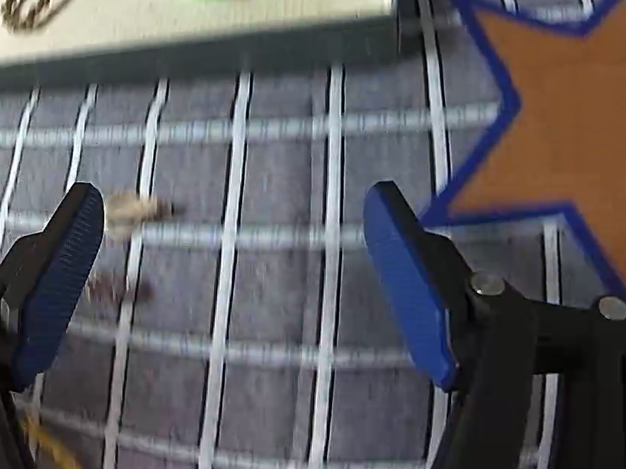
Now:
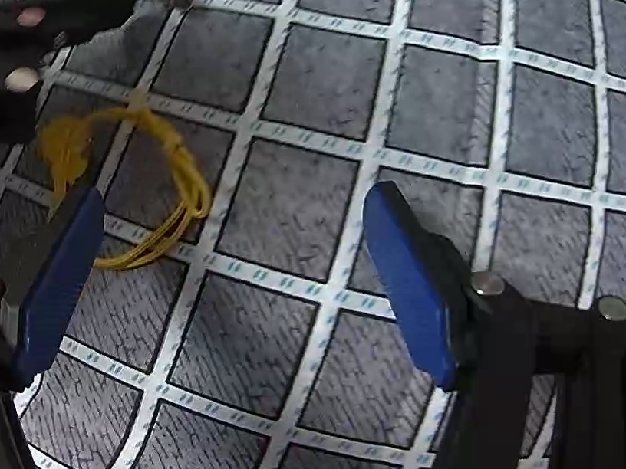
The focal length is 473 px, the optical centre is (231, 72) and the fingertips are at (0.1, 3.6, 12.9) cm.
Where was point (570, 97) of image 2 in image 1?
[399, 386]
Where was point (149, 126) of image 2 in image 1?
[42, 439]
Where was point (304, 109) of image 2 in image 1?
[150, 419]
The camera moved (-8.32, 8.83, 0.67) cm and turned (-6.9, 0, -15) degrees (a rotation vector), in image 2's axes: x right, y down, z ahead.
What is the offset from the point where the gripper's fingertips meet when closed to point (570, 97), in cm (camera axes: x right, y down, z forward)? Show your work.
Same point in image 1: (399, 386)
Lens distortion: too large to triangulate
Depth: about 12.7 cm
Right of the camera: about 11.2 cm
Down from the camera: about 0.8 cm
Offset = (right, down, depth) - fingertips = (11.2, 0.8, 12.7) - (0.1, 3.6, 12.9) = (11.1, -2.8, -0.2) cm
Would the fingertips close on that exact spot? no
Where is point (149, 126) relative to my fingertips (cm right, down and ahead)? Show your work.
Same point in image 1: (42, 439)
Lens distortion: too large to triangulate
Depth: about 15.2 cm
Right of the camera = (x - centre x) * depth / focal length = (149 - 231) * 15.2 / 473 = -2.6 cm
Down from the camera = (y - centre y) * depth / focal length = (126 - 72) * 15.2 / 473 = 1.7 cm
Offset = (right, down, depth) - fingertips = (-2.6, 1.7, 15.2) - (0.1, 3.6, 12.9) = (-2.7, -1.9, 2.3) cm
Would the fingertips close on that exact spot? no
